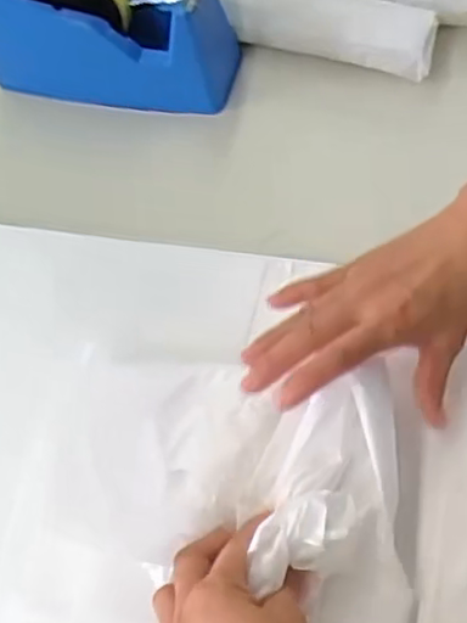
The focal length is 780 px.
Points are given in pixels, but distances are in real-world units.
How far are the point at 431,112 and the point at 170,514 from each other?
39.1 centimetres

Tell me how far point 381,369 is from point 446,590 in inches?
5.22

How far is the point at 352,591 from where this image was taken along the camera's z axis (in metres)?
0.42

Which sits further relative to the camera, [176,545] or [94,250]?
[94,250]

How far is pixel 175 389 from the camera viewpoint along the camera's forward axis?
0.50 meters

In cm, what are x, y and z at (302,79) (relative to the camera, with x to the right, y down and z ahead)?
(5.7, -18.5, 64.1)

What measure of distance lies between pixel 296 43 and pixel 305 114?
0.06 meters

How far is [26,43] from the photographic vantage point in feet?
2.08

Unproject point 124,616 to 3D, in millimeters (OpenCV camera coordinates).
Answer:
(-62, 177, 451)

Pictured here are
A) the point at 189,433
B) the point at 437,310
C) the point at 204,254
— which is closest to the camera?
the point at 437,310

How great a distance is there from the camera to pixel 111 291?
0.57 metres

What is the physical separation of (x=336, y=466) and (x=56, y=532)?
0.18 meters

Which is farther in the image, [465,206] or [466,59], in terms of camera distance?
[466,59]

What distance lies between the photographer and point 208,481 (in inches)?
18.46

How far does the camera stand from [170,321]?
54.0 centimetres

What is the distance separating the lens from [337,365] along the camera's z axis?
42.2 cm

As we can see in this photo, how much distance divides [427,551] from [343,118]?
1.184 feet

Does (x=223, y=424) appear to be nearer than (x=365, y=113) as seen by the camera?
Yes

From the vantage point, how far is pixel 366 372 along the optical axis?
1.413 ft

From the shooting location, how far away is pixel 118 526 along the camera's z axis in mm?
471

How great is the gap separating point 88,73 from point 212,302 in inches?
8.67

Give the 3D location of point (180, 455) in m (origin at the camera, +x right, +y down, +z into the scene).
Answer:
(-0.031, 0.088, 0.475)

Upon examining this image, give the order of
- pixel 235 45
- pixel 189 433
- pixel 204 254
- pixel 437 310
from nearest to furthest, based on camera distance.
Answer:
pixel 437 310 → pixel 189 433 → pixel 204 254 → pixel 235 45
